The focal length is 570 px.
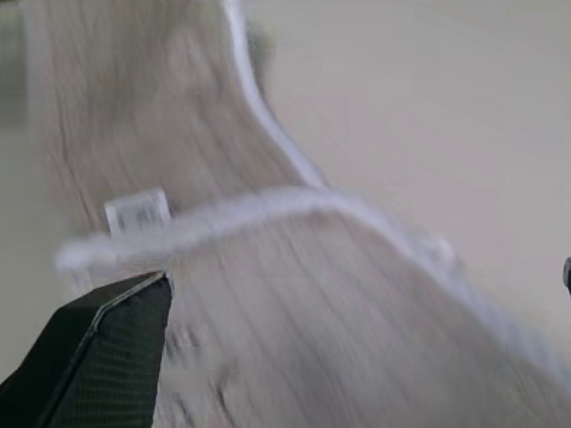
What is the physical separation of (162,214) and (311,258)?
6.4cm

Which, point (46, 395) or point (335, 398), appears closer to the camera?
point (46, 395)

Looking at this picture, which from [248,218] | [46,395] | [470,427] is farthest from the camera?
[248,218]

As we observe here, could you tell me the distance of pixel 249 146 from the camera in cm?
26.7

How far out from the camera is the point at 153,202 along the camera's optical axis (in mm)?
235

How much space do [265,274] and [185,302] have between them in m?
0.03

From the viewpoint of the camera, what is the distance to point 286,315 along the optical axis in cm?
19.7

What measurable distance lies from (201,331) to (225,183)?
7.6 cm

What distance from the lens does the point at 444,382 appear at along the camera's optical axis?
0.582ft

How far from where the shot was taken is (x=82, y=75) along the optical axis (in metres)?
0.27

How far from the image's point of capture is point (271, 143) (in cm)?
27.0

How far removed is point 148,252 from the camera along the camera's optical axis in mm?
216

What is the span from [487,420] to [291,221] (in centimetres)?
10.3

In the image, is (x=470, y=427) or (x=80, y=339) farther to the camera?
(x=470, y=427)

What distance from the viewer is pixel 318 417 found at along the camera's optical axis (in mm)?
170

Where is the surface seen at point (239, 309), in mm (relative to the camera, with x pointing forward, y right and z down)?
(198, -16, 34)

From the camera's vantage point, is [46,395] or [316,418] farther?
[316,418]

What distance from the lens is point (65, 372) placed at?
6.4 cm

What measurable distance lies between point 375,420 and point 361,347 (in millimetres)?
27

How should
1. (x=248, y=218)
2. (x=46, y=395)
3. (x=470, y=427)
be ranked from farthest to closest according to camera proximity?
(x=248, y=218)
(x=470, y=427)
(x=46, y=395)

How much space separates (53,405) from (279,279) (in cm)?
14.8

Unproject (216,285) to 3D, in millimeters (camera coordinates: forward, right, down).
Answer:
(205, -25, 26)

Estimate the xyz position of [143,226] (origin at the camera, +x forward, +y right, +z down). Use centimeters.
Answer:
(22.6, -5.5, 0.5)
